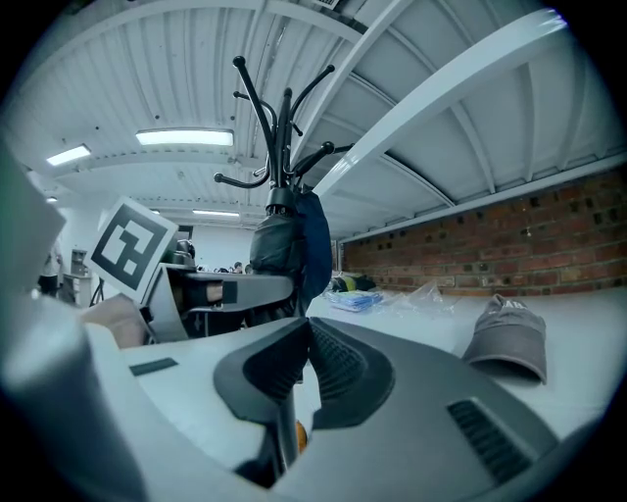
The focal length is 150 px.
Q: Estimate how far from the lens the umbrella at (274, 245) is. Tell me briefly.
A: Maybe 179 millimeters.
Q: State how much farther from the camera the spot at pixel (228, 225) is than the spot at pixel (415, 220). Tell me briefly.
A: The spot at pixel (228, 225) sits 3682 millimeters further back.
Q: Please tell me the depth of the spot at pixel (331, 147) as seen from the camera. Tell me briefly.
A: 210 millimeters or so.
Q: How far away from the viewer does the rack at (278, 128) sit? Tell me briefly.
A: Approximately 307 millimeters.
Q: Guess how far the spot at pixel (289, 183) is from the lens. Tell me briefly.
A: Depth: 275 millimeters.
